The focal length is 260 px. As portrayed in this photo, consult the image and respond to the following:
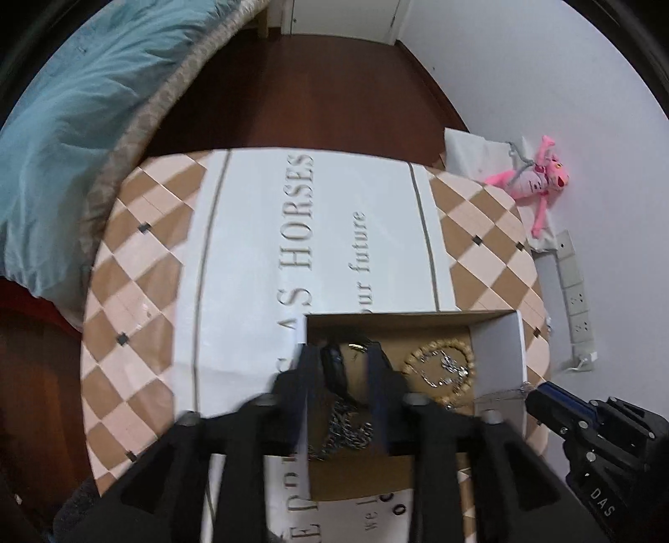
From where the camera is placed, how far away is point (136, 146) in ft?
0.964

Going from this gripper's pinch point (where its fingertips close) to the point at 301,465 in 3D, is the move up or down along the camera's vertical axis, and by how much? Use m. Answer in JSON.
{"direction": "down", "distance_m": 0.071}

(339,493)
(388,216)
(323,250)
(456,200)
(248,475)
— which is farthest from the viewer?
(456,200)

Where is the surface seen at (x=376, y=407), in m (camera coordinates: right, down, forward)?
(0.014, 0.044, 0.085)

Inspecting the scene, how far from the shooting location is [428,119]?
1.066 metres

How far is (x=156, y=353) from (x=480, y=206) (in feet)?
1.360

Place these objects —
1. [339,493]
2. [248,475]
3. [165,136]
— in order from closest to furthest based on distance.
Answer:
[248,475] < [339,493] < [165,136]

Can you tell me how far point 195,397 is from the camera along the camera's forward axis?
0.182 meters

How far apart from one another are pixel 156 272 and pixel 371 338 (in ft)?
0.711

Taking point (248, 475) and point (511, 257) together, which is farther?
point (511, 257)

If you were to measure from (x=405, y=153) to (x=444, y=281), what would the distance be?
89.0cm

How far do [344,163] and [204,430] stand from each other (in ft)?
0.960

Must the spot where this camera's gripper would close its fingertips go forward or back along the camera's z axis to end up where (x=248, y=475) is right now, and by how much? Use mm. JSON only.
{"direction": "back", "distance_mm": 83}

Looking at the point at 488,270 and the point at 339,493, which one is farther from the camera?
the point at 488,270

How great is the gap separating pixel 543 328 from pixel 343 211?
0.305 m

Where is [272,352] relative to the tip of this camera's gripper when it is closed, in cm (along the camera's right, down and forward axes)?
(-5.3, 2.3, 7.6)

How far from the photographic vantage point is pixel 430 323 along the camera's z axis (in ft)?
0.652

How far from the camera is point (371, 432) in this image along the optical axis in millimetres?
193

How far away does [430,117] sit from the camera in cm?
107.5

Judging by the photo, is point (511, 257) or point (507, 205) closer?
point (511, 257)

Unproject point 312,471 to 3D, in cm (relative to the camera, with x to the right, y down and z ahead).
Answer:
(-1.8, 14.4, 15.9)

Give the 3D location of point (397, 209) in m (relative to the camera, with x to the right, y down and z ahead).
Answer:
(0.068, -0.084, 0.272)

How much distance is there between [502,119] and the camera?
0.725 metres

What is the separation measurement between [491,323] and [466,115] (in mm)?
1258

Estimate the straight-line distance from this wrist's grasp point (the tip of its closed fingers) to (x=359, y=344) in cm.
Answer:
9.0

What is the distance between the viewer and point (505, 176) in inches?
25.50

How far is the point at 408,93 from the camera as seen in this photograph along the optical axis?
113.0 centimetres
